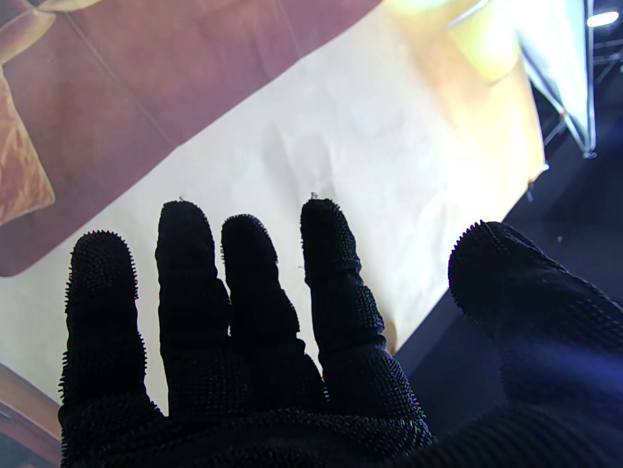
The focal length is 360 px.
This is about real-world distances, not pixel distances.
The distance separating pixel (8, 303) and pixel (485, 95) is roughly 1307mm.
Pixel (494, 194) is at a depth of 1158mm.
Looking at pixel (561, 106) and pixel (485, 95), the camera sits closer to pixel (485, 95).
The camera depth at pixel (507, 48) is 1109mm.
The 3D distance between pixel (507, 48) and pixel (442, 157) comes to 438mm.
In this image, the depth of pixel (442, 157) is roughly 1016mm.
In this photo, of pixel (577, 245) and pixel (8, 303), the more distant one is pixel (577, 245).
